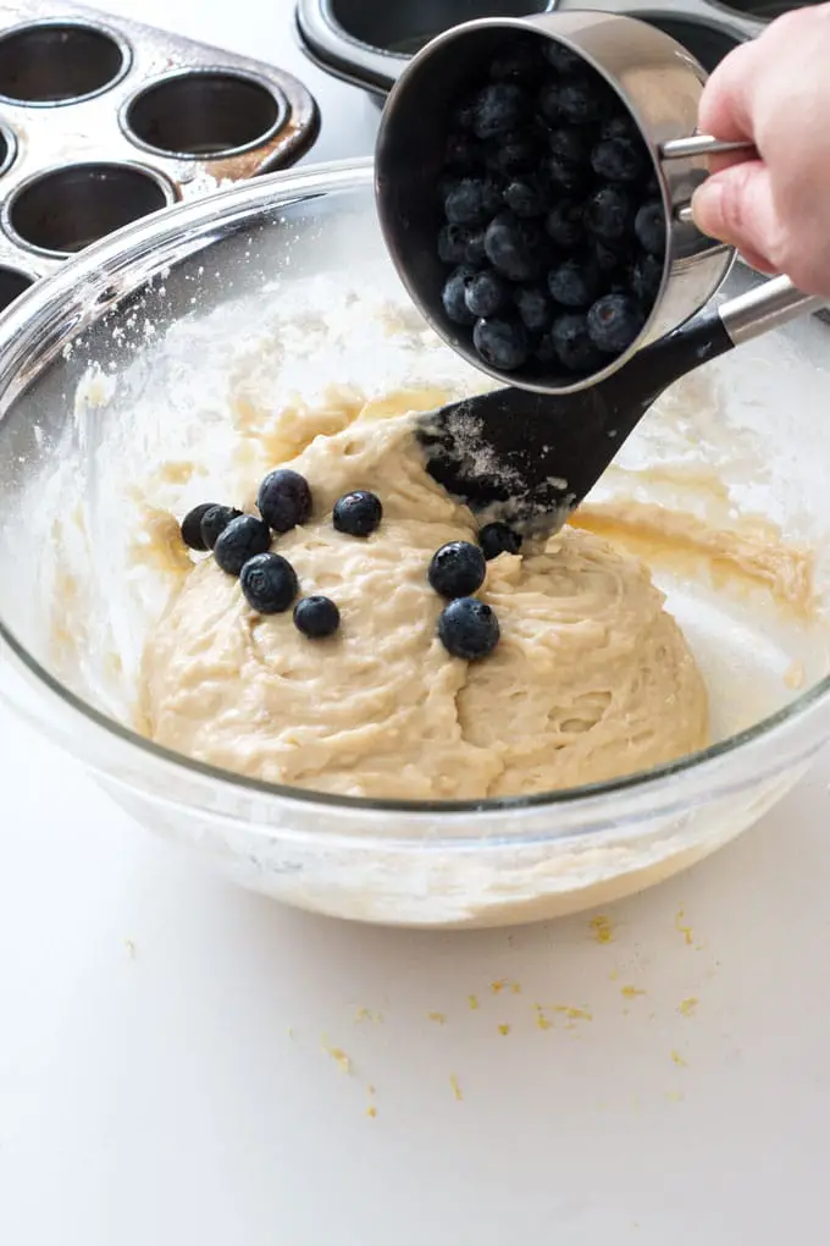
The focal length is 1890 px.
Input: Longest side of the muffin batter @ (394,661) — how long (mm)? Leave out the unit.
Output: 133
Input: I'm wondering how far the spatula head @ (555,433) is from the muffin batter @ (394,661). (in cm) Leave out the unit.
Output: 7.6
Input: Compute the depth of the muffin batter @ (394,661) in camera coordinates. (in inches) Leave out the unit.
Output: 17.9
